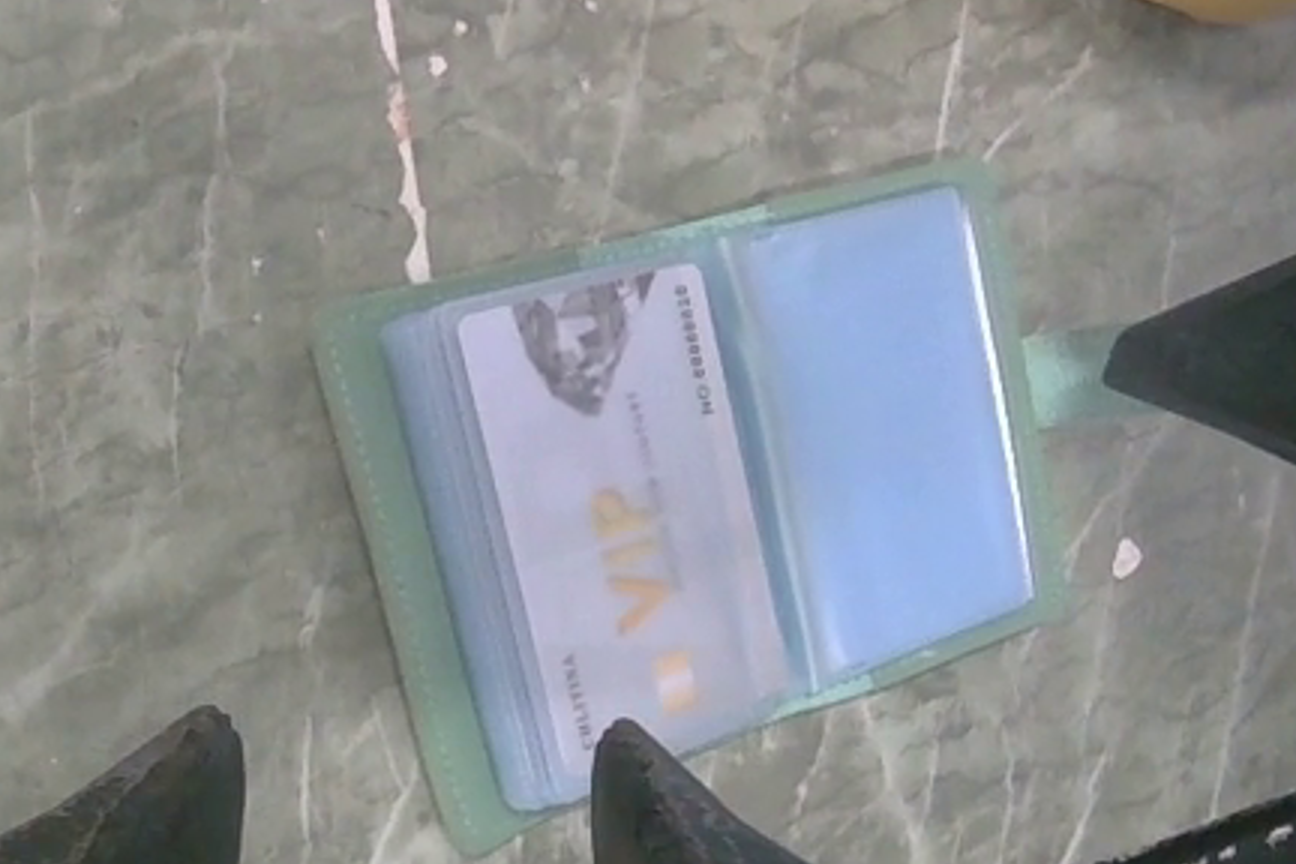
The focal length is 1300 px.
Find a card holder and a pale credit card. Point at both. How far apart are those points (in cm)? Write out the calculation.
Card holder: pixel (688, 442), depth ≈ 24.9 cm
Pale credit card: pixel (589, 361), depth ≈ 23.8 cm
Offset in the image plane ≈ 2.4 cm
Depth offset = 24.9 - 23.8 = 1.1 cm
Total distance = √(offset in the image plane² + depth offset²) = √(2.4² + 1.1²) = 2.6 cm
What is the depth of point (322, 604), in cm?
23.6
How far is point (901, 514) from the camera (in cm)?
27.3
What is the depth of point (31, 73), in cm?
21.3
